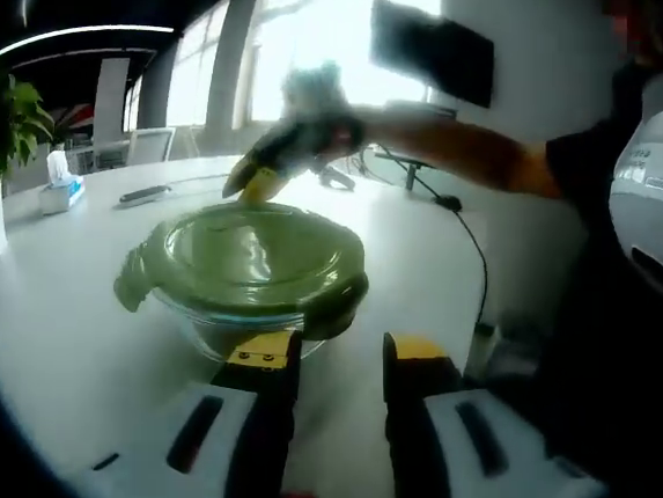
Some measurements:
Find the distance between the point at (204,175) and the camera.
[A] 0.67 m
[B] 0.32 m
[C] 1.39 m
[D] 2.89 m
A

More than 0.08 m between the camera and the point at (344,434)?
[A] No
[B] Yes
B

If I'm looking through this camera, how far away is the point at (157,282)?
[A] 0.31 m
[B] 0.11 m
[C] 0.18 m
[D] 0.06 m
B

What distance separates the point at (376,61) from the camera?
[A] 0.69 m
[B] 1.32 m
A

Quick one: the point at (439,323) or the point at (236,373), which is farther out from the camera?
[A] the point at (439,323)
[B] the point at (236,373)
A

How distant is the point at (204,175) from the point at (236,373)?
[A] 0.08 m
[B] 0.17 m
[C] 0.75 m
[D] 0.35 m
C

